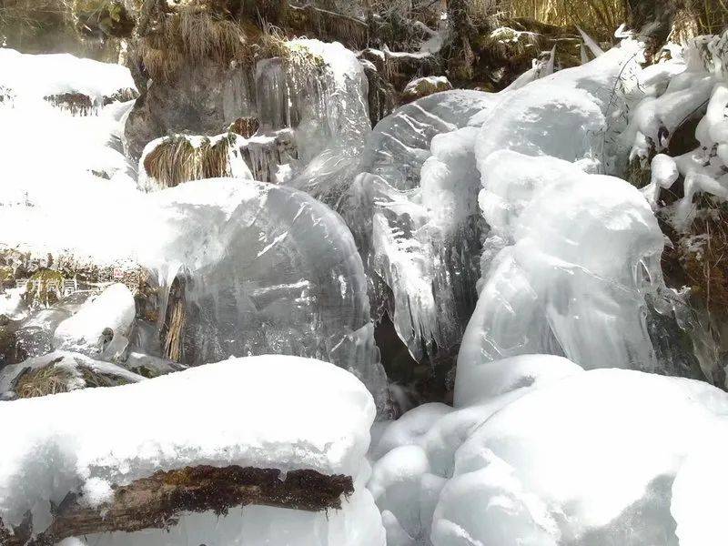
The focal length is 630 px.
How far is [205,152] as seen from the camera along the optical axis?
4875mm

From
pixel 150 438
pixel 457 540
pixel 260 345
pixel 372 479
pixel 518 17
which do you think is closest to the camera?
pixel 150 438

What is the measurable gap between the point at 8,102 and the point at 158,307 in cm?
388

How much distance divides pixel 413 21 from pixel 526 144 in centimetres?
349

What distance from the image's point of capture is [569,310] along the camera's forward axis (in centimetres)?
281

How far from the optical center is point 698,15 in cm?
379

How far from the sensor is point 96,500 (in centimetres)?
159

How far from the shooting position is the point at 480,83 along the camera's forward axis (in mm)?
6070

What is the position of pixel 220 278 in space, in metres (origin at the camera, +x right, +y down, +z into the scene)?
(-0.76, 0.03, 3.37)

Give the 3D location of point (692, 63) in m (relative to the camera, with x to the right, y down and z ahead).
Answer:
(1.81, -1.16, 3.51)

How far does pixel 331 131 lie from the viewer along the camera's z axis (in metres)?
5.37

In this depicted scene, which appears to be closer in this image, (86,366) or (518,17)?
(86,366)

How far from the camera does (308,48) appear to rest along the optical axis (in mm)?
5570

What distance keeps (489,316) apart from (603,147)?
137cm

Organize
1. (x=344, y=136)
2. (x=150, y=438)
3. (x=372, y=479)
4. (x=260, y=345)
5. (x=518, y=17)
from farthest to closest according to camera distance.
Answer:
1. (x=518, y=17)
2. (x=344, y=136)
3. (x=260, y=345)
4. (x=372, y=479)
5. (x=150, y=438)

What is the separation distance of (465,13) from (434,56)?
53 cm

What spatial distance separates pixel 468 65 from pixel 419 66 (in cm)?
49

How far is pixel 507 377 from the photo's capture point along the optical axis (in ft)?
8.89

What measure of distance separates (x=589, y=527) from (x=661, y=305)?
1.55m

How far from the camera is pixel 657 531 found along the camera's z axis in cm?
173

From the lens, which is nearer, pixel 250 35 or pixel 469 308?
pixel 469 308

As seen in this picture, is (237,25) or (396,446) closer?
(396,446)

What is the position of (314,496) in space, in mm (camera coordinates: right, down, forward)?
(-133, 600, 1703)
